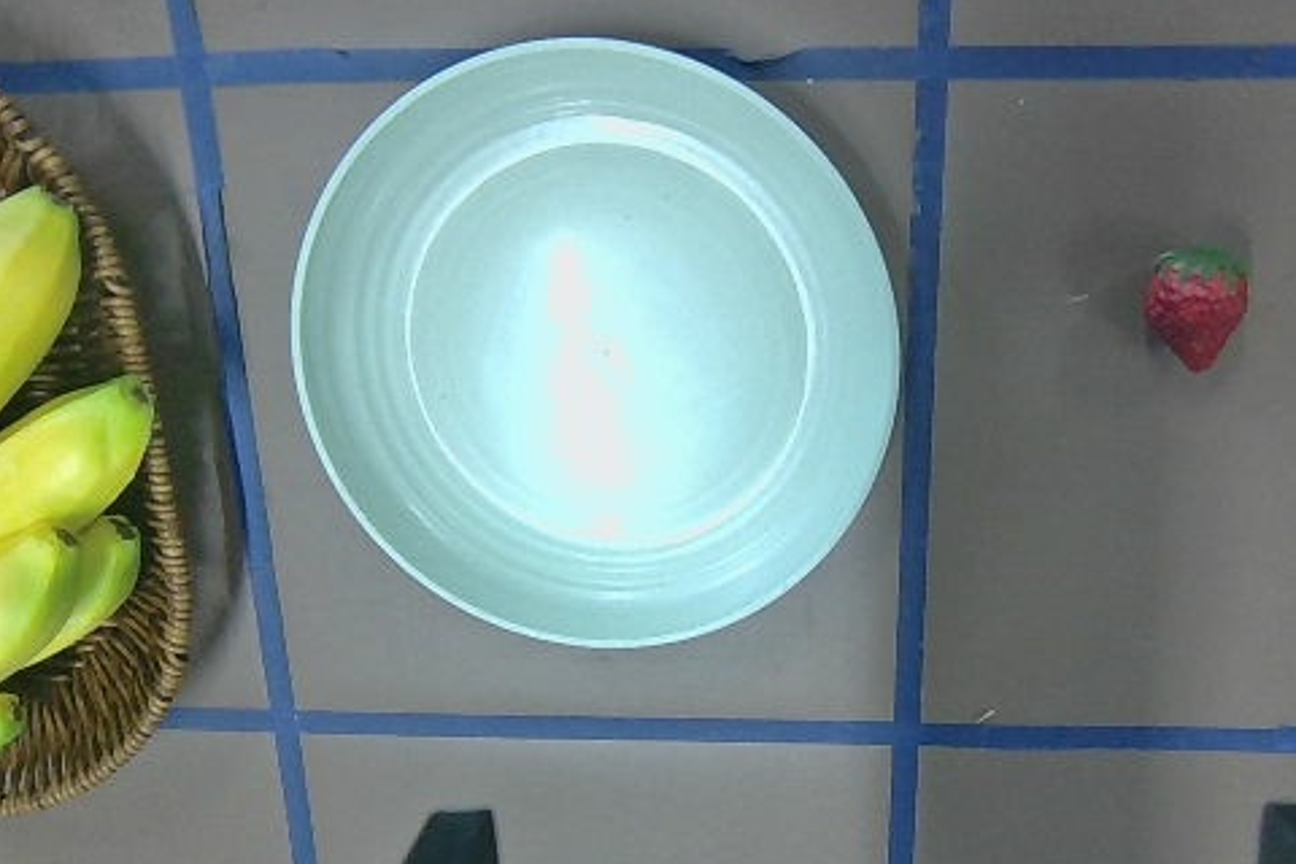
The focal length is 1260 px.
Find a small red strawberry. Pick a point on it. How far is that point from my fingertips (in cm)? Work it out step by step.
Where the fingertips would meet: at (876, 831), depth: about 15.9 cm
Small red strawberry: at (1200, 287), depth: about 39.4 cm
Ahead = object depth - fingertip depth = 39.4 - 15.9 = 23.5 cm
Right of the fingertips: about 11.8 cm
Down from the fingertips: about -11.3 cm
Distance = sqrt(ahead^2 + right^2 + down^2) = sqrt(23.5^2 + 11.8^2 + (-11.3)^2) = 28.6 cm
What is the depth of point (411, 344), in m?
0.425
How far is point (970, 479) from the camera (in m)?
0.440
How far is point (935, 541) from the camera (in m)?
0.449
